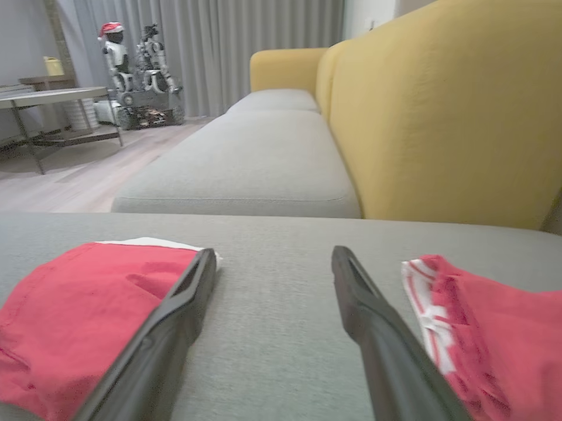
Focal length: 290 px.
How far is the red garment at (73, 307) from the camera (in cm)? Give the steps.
Actual span: about 14.9 cm
Opposite edges: (1, 401), (122, 245)
Apparent span = sqrt((122 - 1)^2 + (401 - 245)^2) = 197 px
Depth = focal length * actual span / apparent span = 290 * 14.9 / 197 = 21.9 cm
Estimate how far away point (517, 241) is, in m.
0.38
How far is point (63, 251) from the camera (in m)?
0.35
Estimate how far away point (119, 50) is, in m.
3.06
